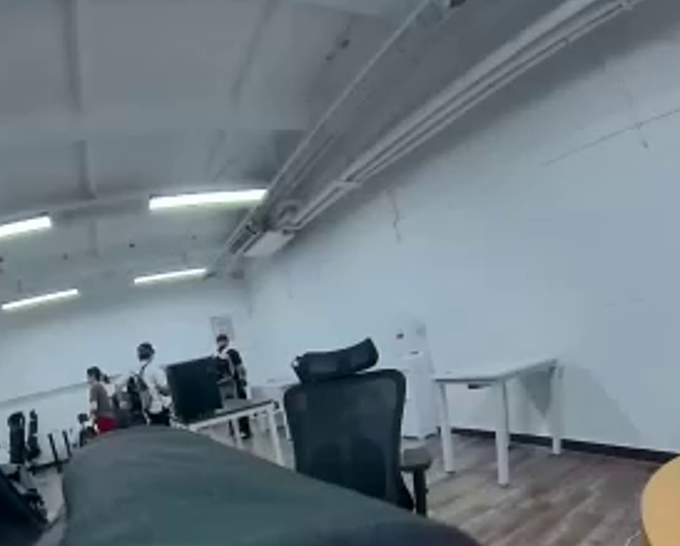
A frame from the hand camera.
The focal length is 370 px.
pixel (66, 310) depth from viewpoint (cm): 491.8
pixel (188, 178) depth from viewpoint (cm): 478.3
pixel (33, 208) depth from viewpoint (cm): 373.9
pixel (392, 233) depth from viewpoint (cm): 453.3
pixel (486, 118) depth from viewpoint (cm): 353.9
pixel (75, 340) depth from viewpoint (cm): 483.0
